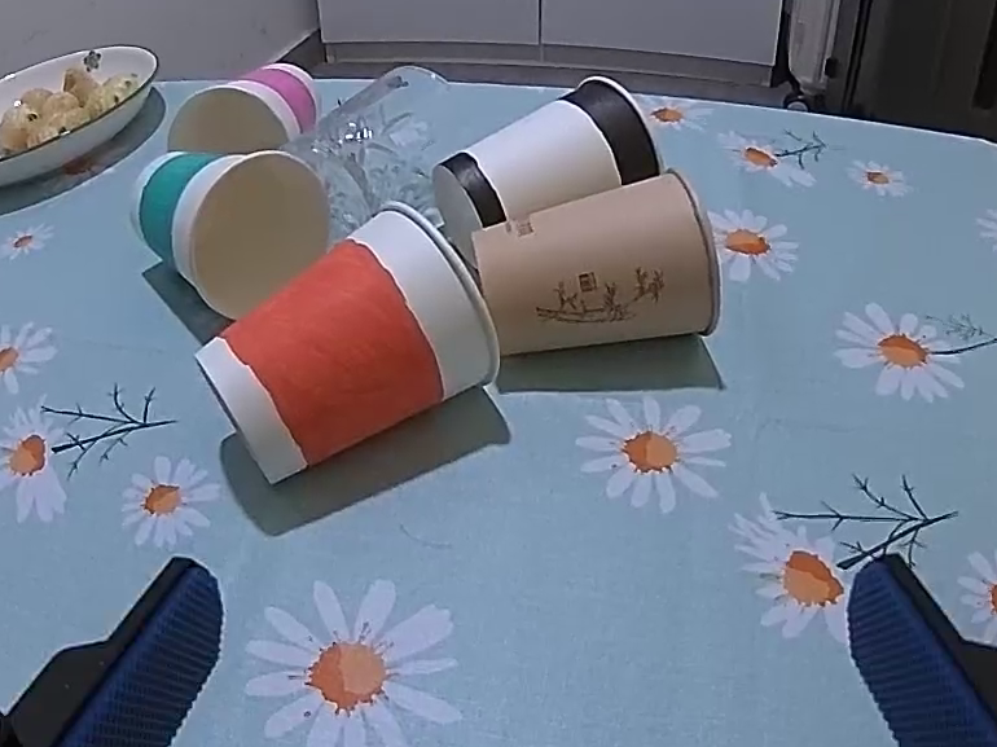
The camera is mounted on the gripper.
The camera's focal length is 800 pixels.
(1) For the green-banded cup @ column 236, row 231 to end up at the black-banded cup @ column 553, row 156, does it shift right or left?
Solution: right
(2) Find the brown cup @ column 605, row 278 in the image. Is the orange-banded cup @ column 352, row 356 to the right or left of it?
Solution: left
(3) Seen in the photo, is the brown cup @ column 605, row 278 positioned left or right of the pink-banded cup @ column 249, row 110?
Solution: right
(4) Which way in the image, up or down, should the robot move the green-banded cup @ column 236, row 231 to put it at the pink-banded cup @ column 249, row 110?
Solution: up
(5) Does the orange-banded cup @ column 352, row 356 measure wider than 8 centimetres? Return a boolean.
Solution: False
(6) On screen, relative to the orange-banded cup @ column 352, row 356, is the black-banded cup @ column 553, row 156 up or down?
Solution: up
(7) The orange-banded cup @ column 352, row 356 is fixed. To meet it, should the pink-banded cup @ column 249, row 110 go farther from the camera or closer to the camera? Reply with one of those two words.
Solution: closer
(8) Measured from the black-banded cup @ column 553, row 156, is the brown cup @ column 605, row 278 up or down in the camera frame?
Solution: down
